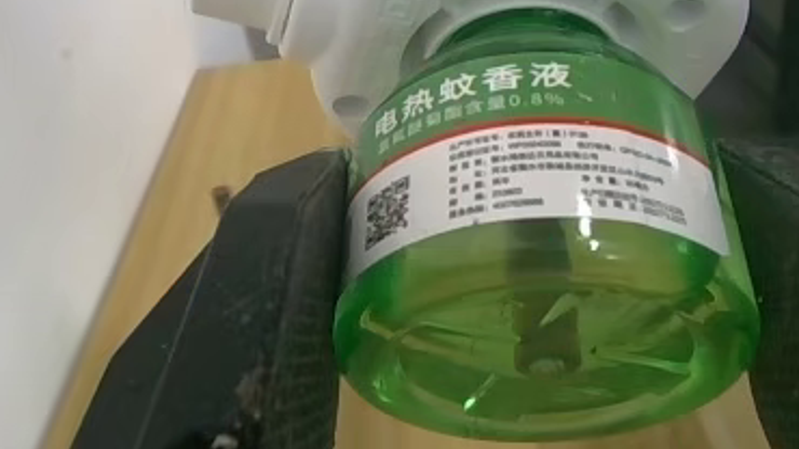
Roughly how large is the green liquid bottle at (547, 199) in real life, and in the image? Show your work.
Physical span ≈ 4.6 cm
Opposite edges: (547, 11), (547, 439)
Apparent span = 439 - 11 = 428 px
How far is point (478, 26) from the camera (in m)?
0.099
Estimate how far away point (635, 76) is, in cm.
8.0
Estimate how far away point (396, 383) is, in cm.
8.1
